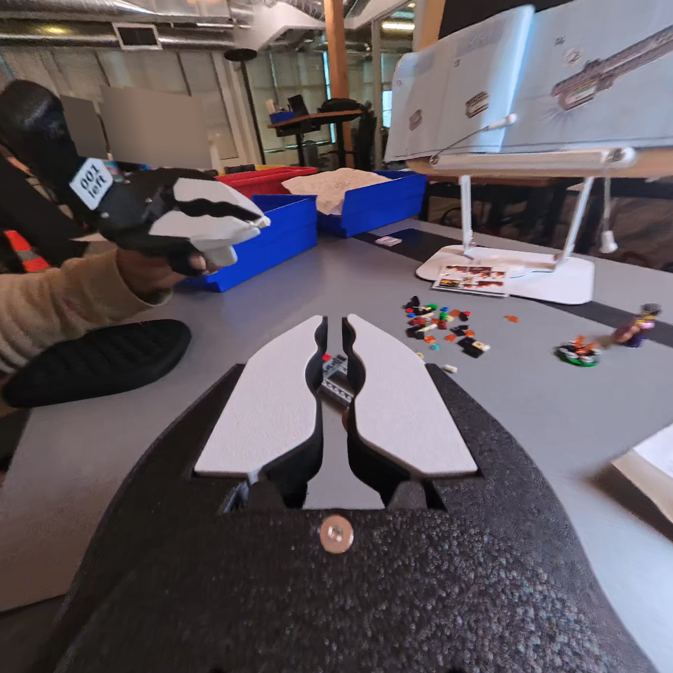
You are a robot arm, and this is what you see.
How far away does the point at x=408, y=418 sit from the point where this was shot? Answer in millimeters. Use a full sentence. The point at x=408, y=418 is at a depth of 76 mm.
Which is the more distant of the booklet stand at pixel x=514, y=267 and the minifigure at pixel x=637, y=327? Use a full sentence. Of the two, the booklet stand at pixel x=514, y=267 and the minifigure at pixel x=637, y=327, the farther is the booklet stand.
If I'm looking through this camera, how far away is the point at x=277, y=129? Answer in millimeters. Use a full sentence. From where the picture was taken, the point at x=277, y=129 is about 3484 mm away.
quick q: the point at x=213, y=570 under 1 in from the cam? No.
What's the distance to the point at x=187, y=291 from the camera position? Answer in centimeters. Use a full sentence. The camera sees the point at x=187, y=291 at a depth of 50.7 cm.
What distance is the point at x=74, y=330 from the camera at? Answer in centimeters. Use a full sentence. The point at x=74, y=330 lies at roughly 33.6 cm from the camera.
